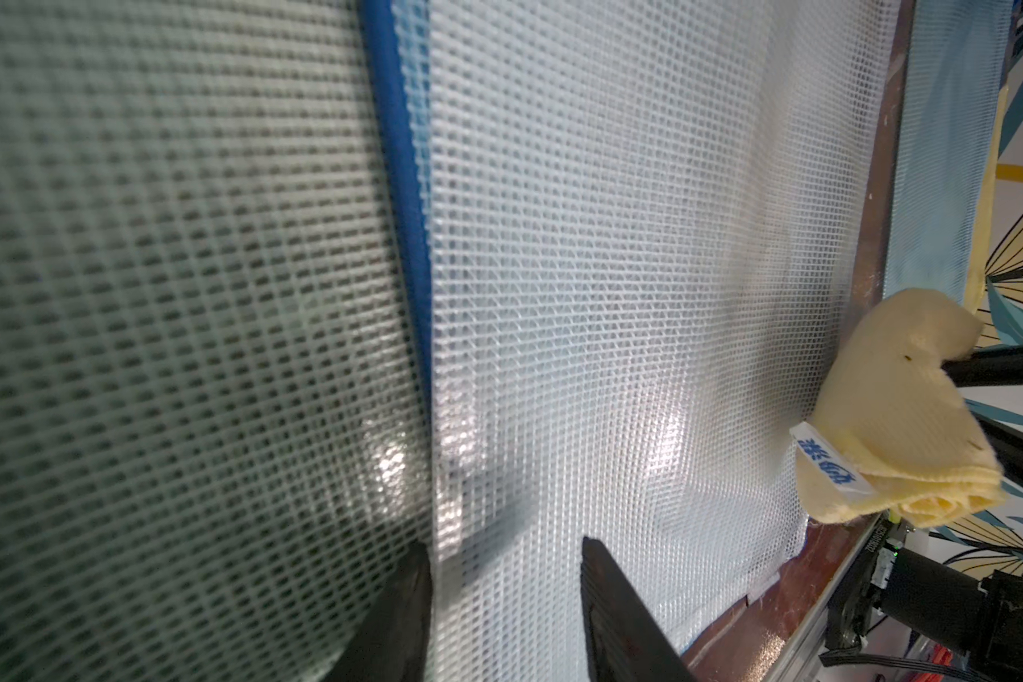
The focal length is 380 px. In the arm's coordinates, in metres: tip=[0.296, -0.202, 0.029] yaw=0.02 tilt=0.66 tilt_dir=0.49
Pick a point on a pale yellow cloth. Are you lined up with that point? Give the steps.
Pale yellow cloth: at (891, 415)
Going straight down, the gripper lands at: (479, 526)
Offset right in the image ≈ 0.173 m
Offset up in the image ≈ 0.007 m
Image right, in the arm's axes = (cos(yaw), sin(yaw)) = (cos(0.02), sin(0.02)) = (1.000, 0.020)
Image up, in the arm's axes = (-sin(yaw), cos(yaw)) = (-0.020, 1.000)
Move = offset right · image right + offset up · image up = 0.173 · (1.000, 0.020) + 0.007 · (-0.020, 1.000) = (0.173, 0.010) m
Goal = tip + move = (0.296, -0.202) + (0.173, 0.010) = (0.469, -0.192) m
Length of the move = √(0.173² + 0.010²) = 0.173 m
Lined up (within 0.02 m)? 0.173 ≥ 0.02, so no
